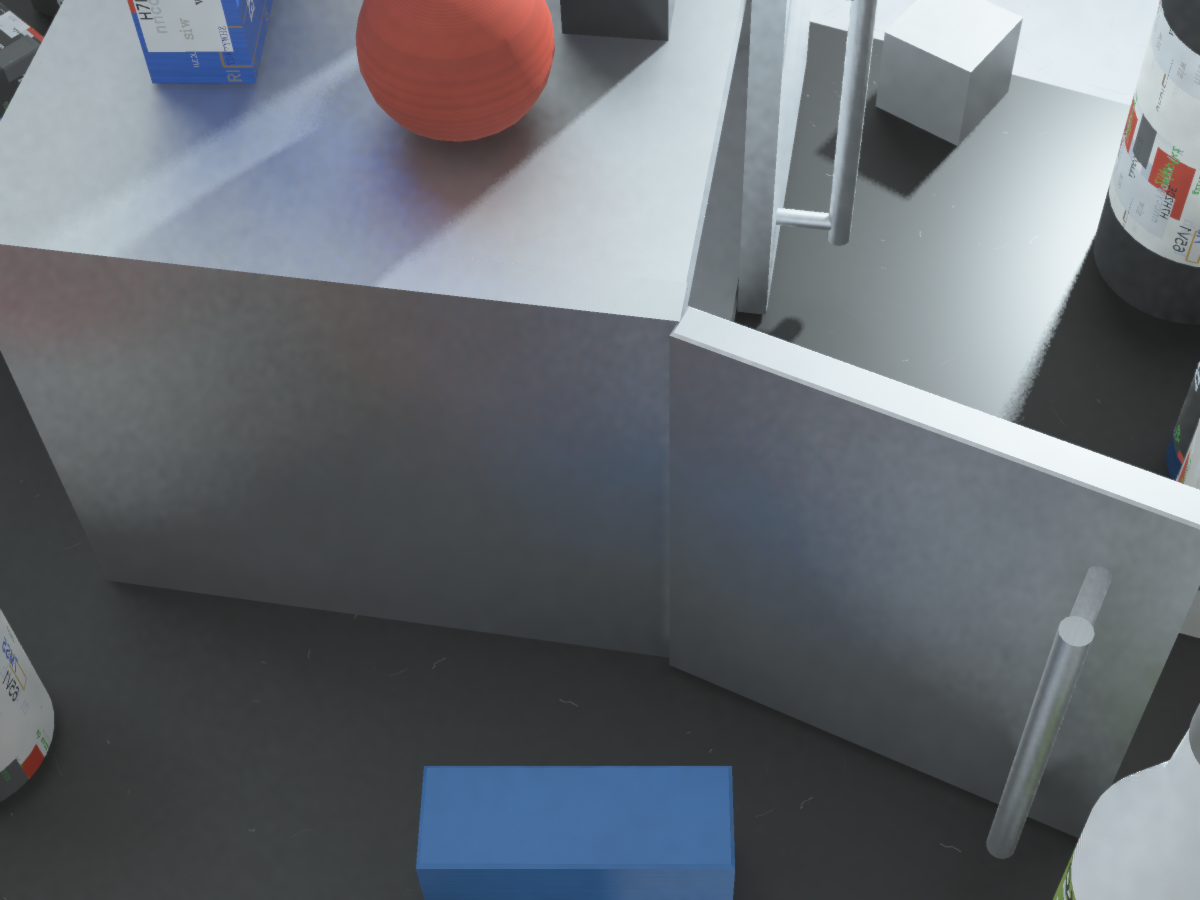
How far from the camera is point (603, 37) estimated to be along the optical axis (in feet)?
2.230

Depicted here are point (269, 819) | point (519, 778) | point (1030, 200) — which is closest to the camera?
point (519, 778)

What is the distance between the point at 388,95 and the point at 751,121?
0.215m

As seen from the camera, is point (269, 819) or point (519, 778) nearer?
point (519, 778)

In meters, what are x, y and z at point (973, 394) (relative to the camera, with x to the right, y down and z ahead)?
(0.175, -0.026, 0.853)

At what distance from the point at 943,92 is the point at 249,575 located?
16.89 inches

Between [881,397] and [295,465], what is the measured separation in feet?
0.804

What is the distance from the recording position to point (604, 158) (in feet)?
2.106

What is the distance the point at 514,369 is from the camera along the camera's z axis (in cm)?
63.2

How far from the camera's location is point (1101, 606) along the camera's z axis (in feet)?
1.954

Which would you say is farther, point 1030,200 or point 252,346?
point 1030,200

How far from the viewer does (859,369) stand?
1.911 feet

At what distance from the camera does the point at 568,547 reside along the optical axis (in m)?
0.718

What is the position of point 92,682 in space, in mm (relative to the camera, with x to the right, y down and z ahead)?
(-216, 99, 776)

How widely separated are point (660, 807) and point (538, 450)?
13.8cm

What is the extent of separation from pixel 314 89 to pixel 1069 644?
13.09 inches

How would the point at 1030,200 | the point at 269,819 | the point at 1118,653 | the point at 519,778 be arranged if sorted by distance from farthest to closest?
the point at 1030,200
the point at 269,819
the point at 519,778
the point at 1118,653

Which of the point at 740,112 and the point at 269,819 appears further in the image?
the point at 740,112

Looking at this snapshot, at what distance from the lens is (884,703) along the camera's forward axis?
2.326ft

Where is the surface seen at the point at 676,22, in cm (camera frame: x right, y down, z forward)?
(2.9, -16.0, 68.3)

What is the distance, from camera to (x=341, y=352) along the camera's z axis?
642 mm

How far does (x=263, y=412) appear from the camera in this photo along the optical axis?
2.231 feet

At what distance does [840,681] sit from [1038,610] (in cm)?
11.8
